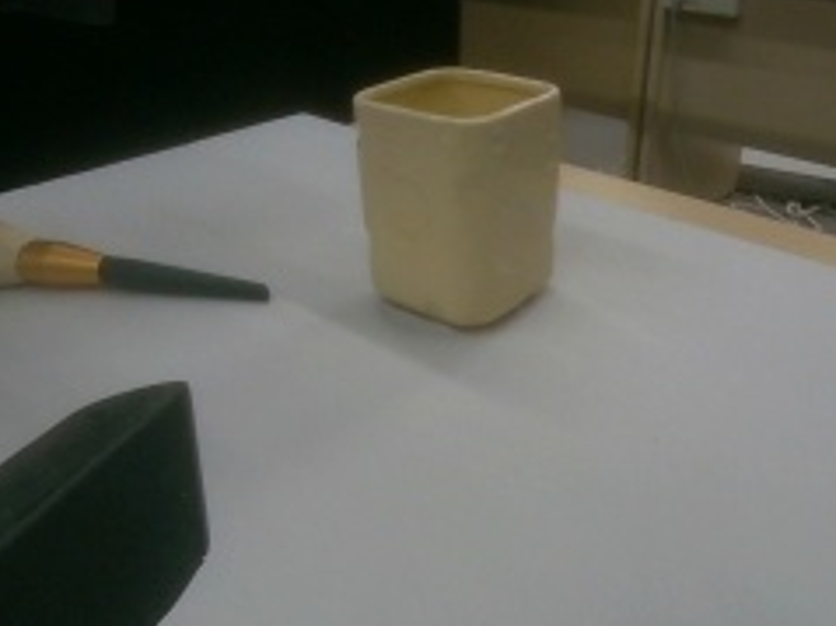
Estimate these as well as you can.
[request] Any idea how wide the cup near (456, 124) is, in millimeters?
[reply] ~93 millimeters
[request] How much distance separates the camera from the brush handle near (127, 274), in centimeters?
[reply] ~41.4 centimeters
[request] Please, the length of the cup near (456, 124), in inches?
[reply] ~5.4 inches
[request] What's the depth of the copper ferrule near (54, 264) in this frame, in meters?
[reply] ~0.412 meters
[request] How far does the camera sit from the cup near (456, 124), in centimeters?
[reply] ~32.3 centimeters
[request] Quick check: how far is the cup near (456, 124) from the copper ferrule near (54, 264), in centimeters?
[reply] ~24.6 centimeters
